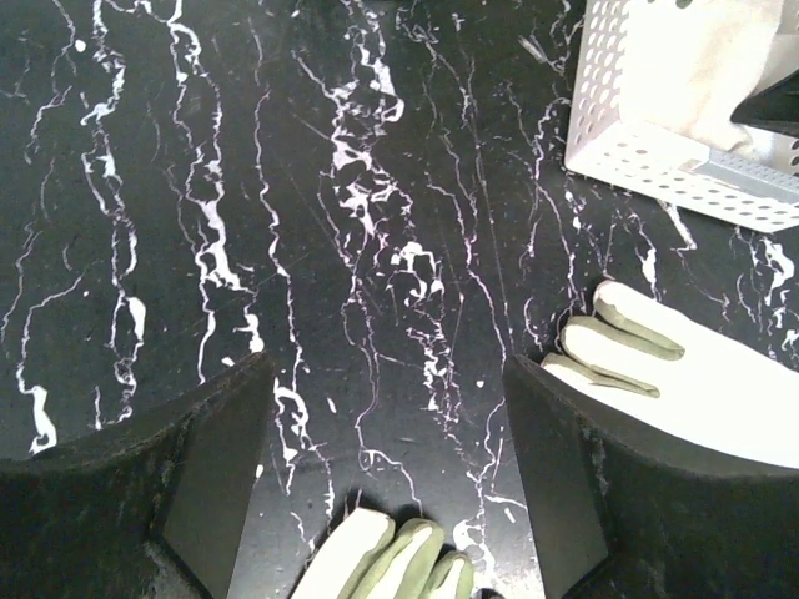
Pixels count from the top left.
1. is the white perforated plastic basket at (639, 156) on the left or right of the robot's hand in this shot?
right
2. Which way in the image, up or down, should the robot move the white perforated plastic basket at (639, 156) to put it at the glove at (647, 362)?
down
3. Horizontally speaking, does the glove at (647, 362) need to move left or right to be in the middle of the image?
left
